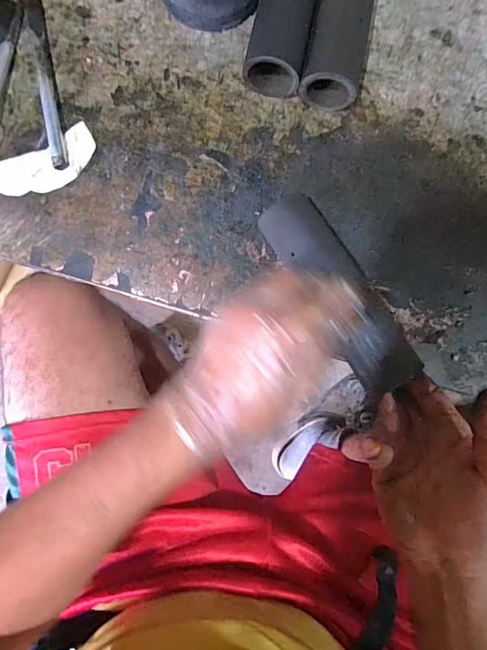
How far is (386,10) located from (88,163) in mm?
347

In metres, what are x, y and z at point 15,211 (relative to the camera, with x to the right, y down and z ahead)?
(-0.212, -0.107, 0.380)

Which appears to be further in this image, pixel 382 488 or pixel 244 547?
pixel 244 547

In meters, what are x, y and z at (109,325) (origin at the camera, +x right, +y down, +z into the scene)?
(-0.161, -0.002, 0.497)

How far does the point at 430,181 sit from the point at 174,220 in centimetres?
25.8

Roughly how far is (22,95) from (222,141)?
195 millimetres

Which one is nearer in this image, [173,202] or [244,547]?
[173,202]

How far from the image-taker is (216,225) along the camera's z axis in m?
0.390

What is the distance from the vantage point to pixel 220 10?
0.369 metres

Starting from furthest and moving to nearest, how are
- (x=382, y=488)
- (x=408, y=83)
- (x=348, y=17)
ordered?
(x=408, y=83)
(x=348, y=17)
(x=382, y=488)

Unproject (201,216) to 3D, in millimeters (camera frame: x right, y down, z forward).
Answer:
(-40, -105, 389)

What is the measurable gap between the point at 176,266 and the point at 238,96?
18.3 cm

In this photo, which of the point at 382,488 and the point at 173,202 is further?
the point at 173,202

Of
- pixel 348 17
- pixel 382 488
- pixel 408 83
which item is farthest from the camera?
pixel 408 83

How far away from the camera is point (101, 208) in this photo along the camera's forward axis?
1.251ft

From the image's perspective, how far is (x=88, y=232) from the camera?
38.0 cm

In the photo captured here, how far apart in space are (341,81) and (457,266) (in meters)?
0.210

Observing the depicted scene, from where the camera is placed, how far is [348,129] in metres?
0.399

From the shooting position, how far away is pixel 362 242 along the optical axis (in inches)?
15.72

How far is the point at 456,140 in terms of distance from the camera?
406 millimetres

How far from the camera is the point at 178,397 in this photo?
276mm

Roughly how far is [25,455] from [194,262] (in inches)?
9.91

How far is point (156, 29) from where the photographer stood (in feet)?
1.286
